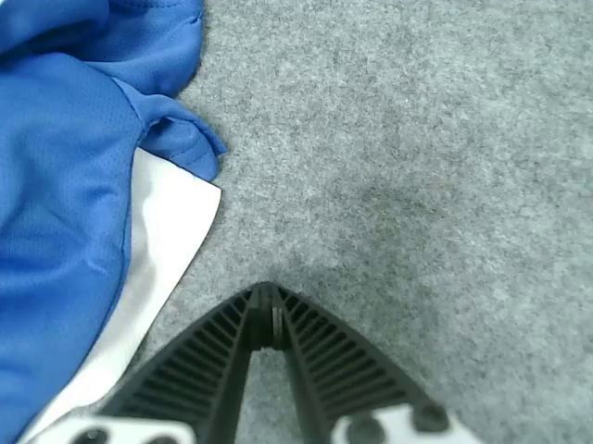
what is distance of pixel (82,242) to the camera Pixel (82,242) sits about 0.127 m away.
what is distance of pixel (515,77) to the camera Pixel (515,77) sits about 0.192 m away.
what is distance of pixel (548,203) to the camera Pixel (548,203) sits about 0.175 m away.
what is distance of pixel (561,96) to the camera Pixel (561,96) sits about 0.191 m away.
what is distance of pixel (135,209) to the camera Pixel (135,209) sits about 0.149 m away.
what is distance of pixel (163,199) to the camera Pixel (163,199) sits about 0.152 m away.
